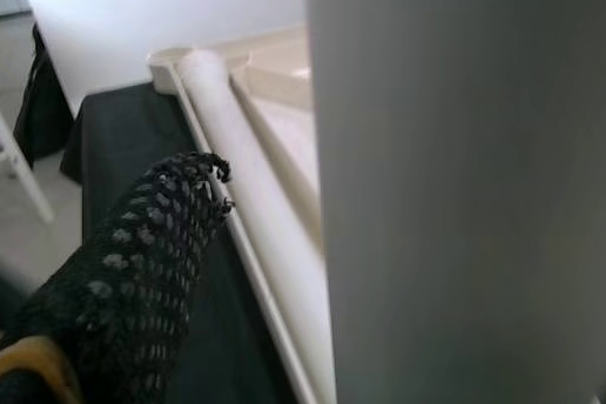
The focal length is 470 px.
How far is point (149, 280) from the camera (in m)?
0.06
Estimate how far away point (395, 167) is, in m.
0.07
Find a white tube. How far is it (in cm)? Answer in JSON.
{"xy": [224, 135], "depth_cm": 31.6}
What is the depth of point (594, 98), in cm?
5.0
